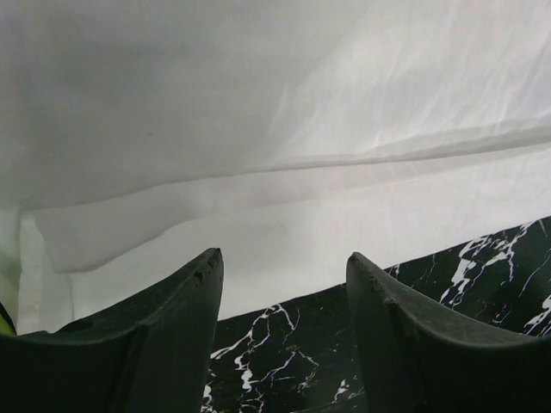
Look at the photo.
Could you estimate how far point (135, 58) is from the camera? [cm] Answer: 13.2
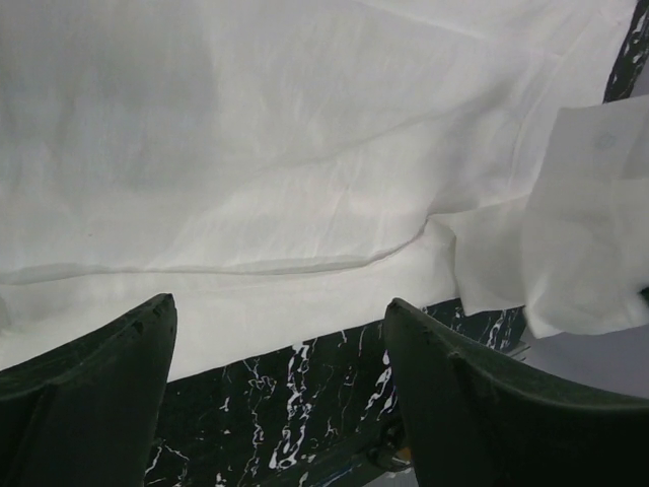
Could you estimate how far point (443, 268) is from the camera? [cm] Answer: 48.1
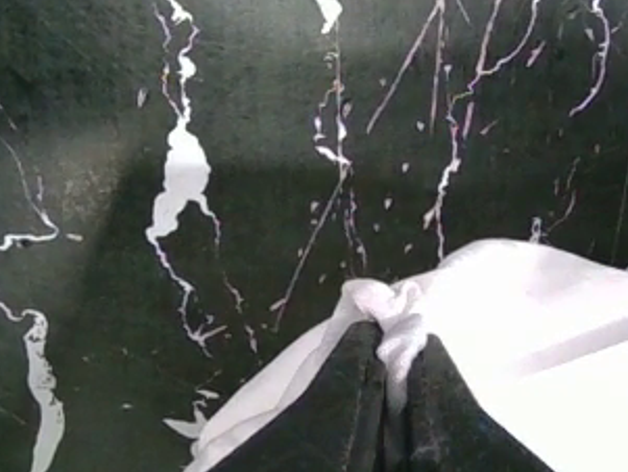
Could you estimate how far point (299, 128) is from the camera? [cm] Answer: 22.1
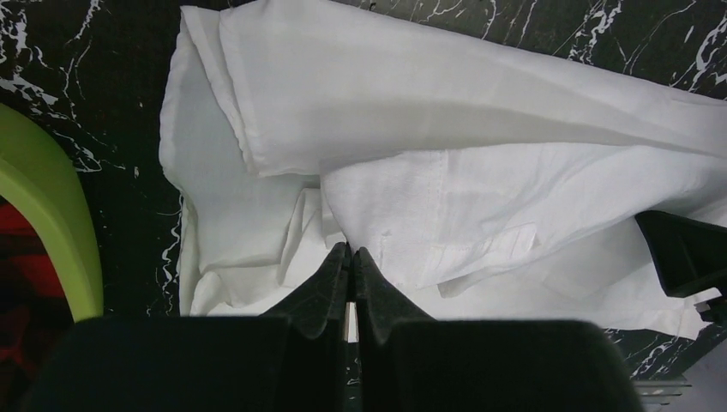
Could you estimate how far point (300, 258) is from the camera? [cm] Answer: 26.7
